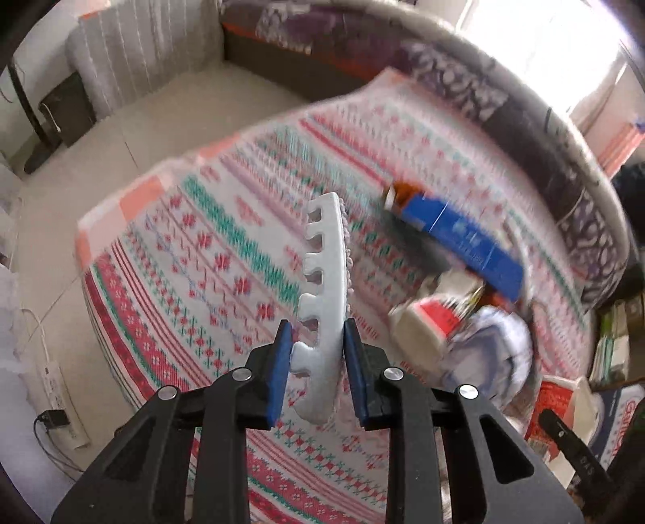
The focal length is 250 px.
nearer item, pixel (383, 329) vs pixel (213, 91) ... pixel (383, 329)
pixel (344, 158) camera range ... 27.8 centimeters
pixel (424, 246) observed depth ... 25.2 centimeters
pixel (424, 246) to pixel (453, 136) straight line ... 26.2 centimeters
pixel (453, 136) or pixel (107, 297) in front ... pixel (107, 297)
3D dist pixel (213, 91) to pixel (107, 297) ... 89.5 centimeters
